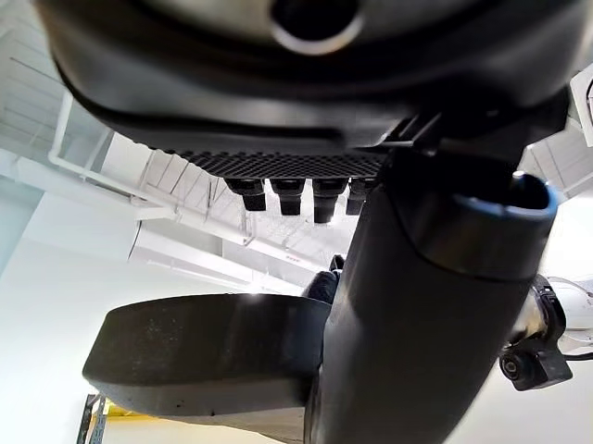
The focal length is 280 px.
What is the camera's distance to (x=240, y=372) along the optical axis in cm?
10.9

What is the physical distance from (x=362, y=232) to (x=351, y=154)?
0.78 inches

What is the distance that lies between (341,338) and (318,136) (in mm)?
58

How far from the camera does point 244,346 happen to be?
11.3cm

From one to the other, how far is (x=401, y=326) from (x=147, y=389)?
10.9 centimetres

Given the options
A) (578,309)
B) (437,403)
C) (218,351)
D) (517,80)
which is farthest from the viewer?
(578,309)

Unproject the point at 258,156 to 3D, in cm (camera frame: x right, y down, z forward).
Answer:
(-1.4, -2.0, 7.4)

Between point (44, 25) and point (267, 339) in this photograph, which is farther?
point (267, 339)

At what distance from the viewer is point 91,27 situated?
0.044 meters

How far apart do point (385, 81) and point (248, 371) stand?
10.7 centimetres

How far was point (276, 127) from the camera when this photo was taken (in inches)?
2.37

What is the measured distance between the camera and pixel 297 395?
11.1 centimetres

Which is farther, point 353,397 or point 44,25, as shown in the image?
point 353,397

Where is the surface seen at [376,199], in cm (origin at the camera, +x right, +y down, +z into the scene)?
(1.5, -0.8, 6.4)

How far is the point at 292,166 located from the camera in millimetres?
84

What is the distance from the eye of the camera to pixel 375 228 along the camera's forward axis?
66mm

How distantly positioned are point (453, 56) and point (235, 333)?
0.372 ft

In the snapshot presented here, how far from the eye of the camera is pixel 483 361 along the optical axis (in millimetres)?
61

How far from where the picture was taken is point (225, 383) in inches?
4.30

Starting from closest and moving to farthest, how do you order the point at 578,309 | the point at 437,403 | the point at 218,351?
the point at 437,403, the point at 218,351, the point at 578,309

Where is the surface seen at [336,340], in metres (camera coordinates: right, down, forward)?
(0.008, 0.034, 0.089)

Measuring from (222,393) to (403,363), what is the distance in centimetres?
7.9
